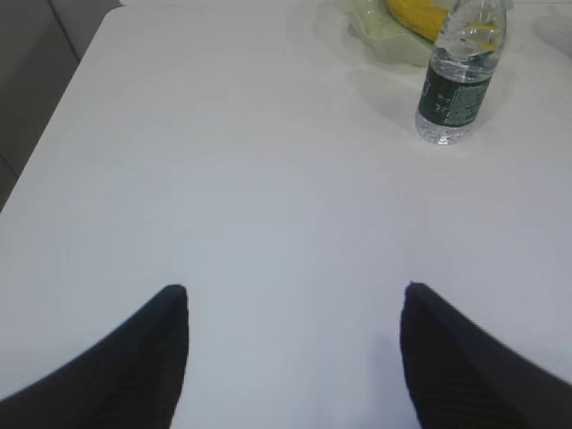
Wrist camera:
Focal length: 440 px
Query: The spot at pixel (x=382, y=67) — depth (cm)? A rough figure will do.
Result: 56 centimeters
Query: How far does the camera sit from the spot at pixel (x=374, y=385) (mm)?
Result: 318 millimeters
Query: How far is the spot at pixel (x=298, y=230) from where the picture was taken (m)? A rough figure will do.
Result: 0.40 meters
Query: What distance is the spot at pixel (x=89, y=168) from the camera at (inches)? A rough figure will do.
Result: 18 inches
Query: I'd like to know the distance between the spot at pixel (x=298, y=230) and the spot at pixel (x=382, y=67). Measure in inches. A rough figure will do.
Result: 11 inches
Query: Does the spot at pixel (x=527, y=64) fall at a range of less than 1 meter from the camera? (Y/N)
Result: Y
